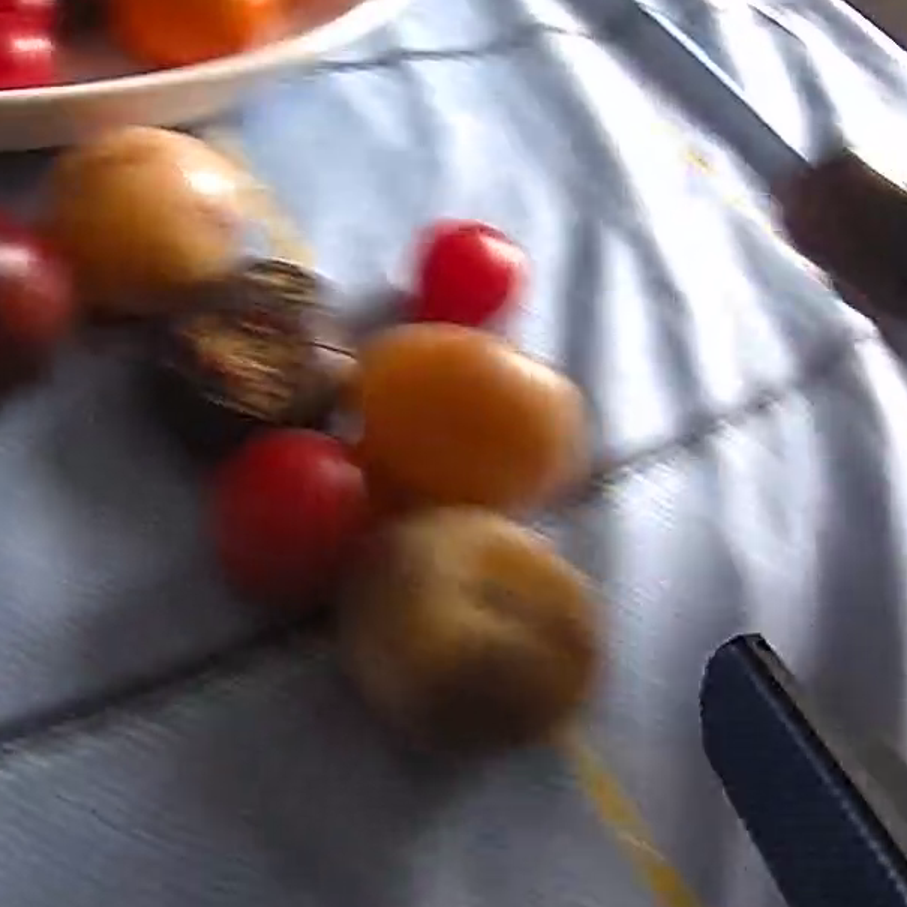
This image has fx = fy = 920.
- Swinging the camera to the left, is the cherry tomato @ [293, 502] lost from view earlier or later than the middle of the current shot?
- Later.
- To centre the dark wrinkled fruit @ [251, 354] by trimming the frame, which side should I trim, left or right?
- Right.
